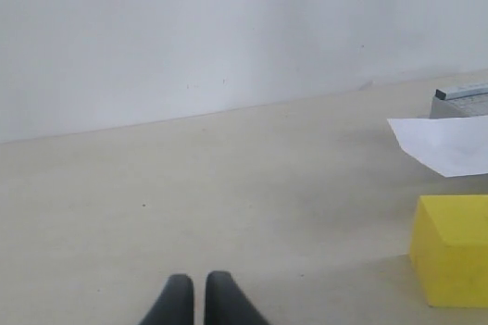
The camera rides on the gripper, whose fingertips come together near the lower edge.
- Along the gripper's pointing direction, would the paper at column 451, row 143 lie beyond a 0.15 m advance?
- yes
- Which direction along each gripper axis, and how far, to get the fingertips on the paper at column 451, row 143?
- 250 mm right / 34 mm down / 351 mm forward
